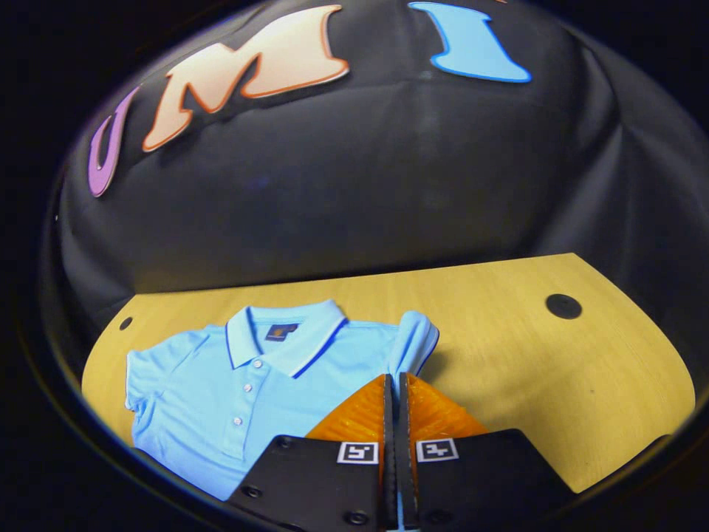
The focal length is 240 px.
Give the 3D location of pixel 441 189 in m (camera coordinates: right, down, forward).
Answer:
(0.119, -0.125, 0.302)

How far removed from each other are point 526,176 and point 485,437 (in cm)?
40.3

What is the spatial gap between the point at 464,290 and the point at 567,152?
14.40 inches

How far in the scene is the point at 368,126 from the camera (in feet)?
0.843

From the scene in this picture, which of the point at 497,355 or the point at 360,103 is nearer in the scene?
the point at 497,355

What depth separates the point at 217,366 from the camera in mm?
234

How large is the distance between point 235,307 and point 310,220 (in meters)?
0.199

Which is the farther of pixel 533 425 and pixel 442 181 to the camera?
pixel 442 181

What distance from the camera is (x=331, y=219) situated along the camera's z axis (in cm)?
32.8

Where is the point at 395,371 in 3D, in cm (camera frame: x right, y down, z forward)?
(2.4, 7.8, 13.8)

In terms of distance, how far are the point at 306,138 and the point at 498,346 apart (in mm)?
362

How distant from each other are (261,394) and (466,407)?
194 mm

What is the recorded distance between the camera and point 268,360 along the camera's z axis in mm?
234

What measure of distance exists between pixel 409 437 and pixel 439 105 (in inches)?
14.80

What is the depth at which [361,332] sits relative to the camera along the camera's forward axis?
0.836ft

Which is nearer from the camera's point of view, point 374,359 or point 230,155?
point 374,359

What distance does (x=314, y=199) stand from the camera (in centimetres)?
31.1

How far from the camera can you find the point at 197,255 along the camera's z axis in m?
0.356

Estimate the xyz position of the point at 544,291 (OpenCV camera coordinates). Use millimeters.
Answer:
(255, 39, 242)

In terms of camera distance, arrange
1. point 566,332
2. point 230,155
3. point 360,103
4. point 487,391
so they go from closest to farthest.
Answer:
point 487,391 < point 566,332 < point 360,103 < point 230,155

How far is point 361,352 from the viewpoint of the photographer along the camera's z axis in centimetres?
22.8

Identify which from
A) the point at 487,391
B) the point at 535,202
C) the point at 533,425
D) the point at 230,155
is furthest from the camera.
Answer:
the point at 535,202

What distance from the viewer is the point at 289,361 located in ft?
0.750
